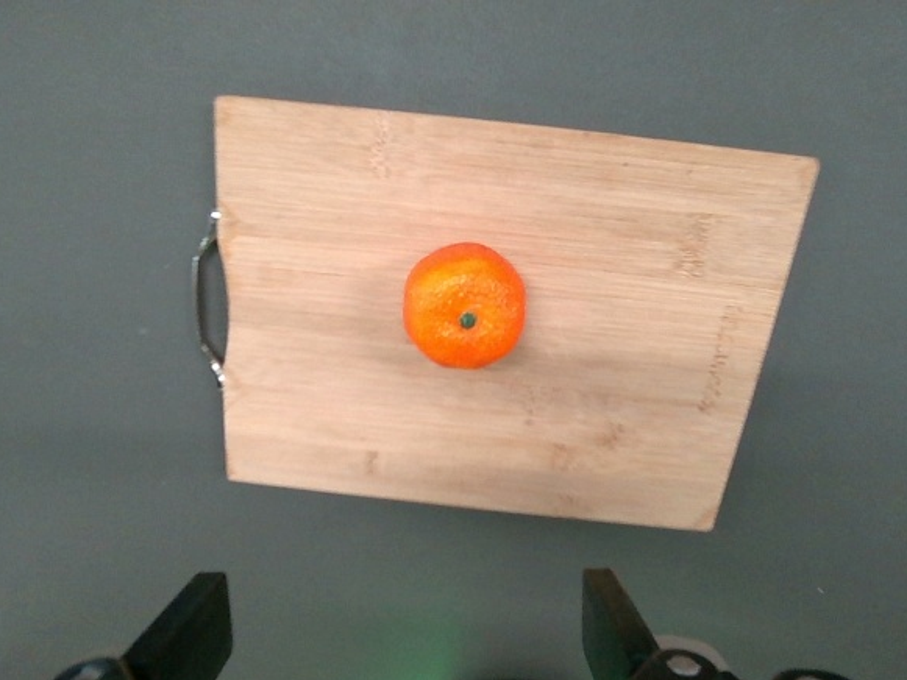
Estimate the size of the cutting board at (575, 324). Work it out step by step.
Actual span ≈ 32.6 cm
Edge pixels: (226, 287), (767, 345)
Apparent span = √((767 - 226)² + (345 - 287)²) = 544 px
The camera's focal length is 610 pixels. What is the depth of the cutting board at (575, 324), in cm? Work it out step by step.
Distance = focal length × actual span / apparent span = 610 × 32.6 / 544 = 36.6 cm
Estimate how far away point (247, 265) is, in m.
0.357
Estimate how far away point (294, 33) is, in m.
0.325
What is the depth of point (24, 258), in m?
0.371
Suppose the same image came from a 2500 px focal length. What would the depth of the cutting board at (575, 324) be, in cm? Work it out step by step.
Distance = focal length × actual span / apparent span = 2500 × 32.6 / 544 = 149.8 cm
